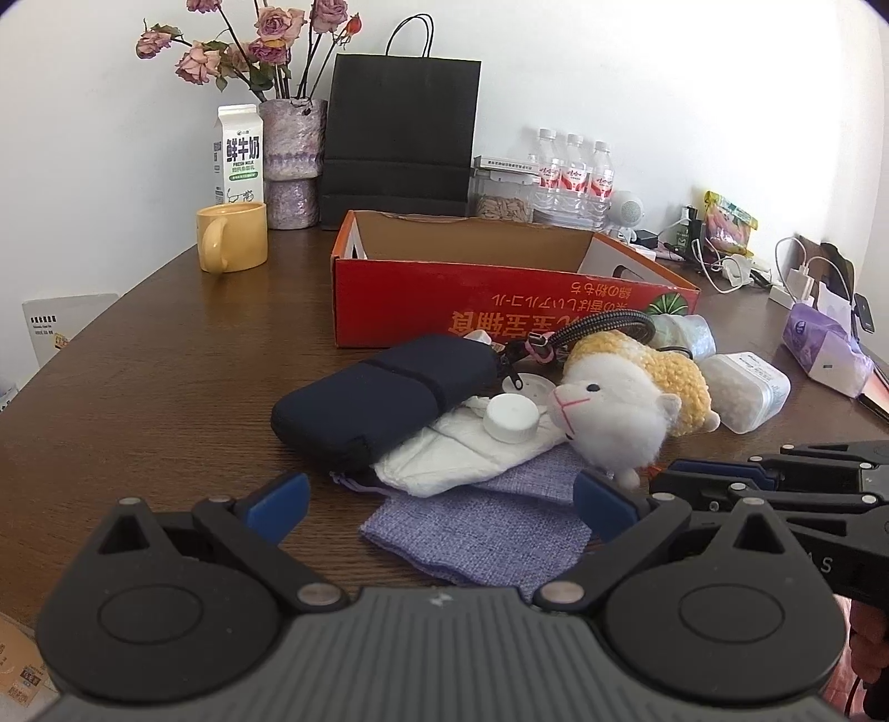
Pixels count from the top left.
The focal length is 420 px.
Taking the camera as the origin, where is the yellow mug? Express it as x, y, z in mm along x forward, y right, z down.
(433, -252, -151)
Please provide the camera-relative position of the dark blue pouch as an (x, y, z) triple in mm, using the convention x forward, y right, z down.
(202, -31, 14)
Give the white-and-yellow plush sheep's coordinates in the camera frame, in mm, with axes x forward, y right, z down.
(173, 84, 16)
